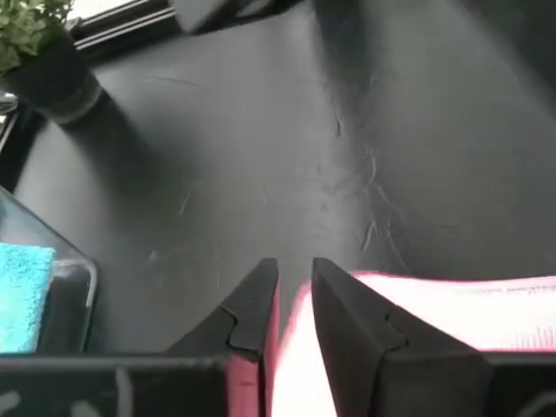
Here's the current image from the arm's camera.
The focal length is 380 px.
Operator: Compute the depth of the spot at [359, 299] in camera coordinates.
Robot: 3.1 inches
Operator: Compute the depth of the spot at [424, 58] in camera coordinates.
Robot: 11.7 inches
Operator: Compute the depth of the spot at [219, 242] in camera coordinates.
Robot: 10.5 inches
